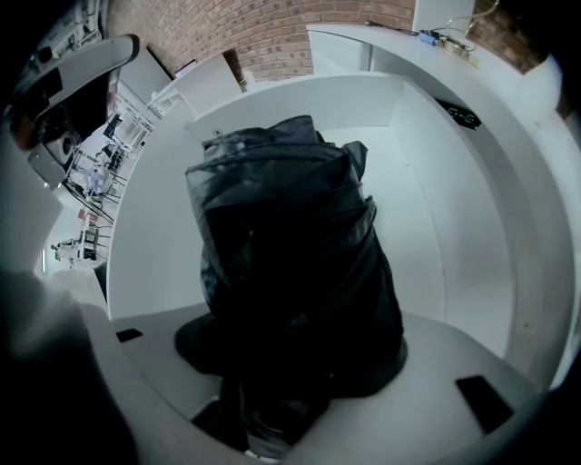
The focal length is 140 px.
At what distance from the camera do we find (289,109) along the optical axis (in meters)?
0.141

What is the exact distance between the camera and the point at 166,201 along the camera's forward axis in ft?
0.473

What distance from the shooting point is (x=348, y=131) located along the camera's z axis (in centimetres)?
16.5

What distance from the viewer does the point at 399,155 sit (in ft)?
0.458

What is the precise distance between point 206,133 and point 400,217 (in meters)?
0.276

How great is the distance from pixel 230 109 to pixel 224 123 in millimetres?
22

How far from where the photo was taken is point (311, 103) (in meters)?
0.135

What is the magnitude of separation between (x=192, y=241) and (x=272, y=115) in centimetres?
19.7

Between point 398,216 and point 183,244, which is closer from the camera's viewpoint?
point 398,216

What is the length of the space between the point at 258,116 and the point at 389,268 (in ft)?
0.782

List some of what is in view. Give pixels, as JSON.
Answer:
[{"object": "open drawer", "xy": [436, 226]}]

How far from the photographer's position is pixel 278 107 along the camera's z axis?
0.138m

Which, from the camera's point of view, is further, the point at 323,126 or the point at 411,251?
the point at 323,126

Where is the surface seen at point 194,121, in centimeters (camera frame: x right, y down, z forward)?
(-13.4, -15.1, 13.4)

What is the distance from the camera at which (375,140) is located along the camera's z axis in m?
0.153

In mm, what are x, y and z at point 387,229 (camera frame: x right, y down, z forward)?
(99, -2, 127)

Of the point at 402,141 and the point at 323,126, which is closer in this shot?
the point at 402,141

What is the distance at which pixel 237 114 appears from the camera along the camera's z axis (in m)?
0.140
